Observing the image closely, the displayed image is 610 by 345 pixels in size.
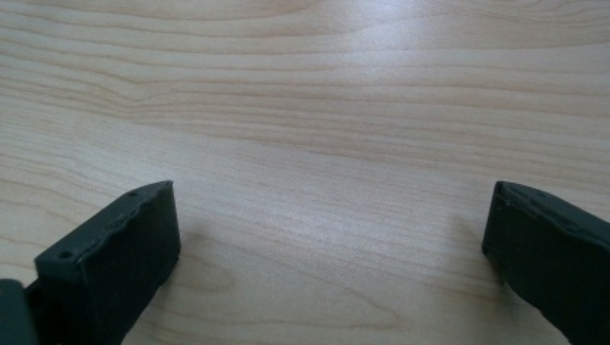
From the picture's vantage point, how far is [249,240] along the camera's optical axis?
0.10m

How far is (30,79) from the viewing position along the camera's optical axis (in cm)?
12.7

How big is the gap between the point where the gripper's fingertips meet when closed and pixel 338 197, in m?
0.009

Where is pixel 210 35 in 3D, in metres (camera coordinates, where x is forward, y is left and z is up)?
(0.139, 0.042, 0.061)

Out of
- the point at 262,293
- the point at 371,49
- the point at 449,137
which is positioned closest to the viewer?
the point at 262,293

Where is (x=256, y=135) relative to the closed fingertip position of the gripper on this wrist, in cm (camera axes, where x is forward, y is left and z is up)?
(0.3, 2.6, 2.0)

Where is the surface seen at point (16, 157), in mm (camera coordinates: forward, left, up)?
(111, 103, 5)

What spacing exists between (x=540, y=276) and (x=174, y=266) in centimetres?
9.4

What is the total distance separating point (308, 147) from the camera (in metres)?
0.11

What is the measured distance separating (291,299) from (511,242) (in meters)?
0.06

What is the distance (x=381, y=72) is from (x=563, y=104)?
0.07 metres

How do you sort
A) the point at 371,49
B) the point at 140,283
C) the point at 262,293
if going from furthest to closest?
the point at 371,49
the point at 262,293
the point at 140,283

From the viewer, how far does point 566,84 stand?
0.13m

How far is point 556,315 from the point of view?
0.210 feet

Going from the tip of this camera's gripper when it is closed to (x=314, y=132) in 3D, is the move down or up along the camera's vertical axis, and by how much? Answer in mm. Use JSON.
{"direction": "up", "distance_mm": 21}

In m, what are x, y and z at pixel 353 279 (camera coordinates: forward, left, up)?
(0.092, -0.014, -0.032)

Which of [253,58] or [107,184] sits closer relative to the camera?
[107,184]

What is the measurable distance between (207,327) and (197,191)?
0.04 m

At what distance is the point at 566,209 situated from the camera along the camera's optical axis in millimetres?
66

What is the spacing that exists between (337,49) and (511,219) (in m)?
0.10

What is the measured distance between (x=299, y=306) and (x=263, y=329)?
1.2 centimetres

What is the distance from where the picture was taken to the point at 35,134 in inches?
4.55

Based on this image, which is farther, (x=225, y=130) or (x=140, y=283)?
(x=225, y=130)

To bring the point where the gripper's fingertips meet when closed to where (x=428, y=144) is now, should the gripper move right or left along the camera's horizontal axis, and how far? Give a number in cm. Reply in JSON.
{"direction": "right", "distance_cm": 3.6}

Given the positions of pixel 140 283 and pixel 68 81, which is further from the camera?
pixel 68 81

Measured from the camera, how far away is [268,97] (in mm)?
123

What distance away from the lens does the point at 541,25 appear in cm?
14.2
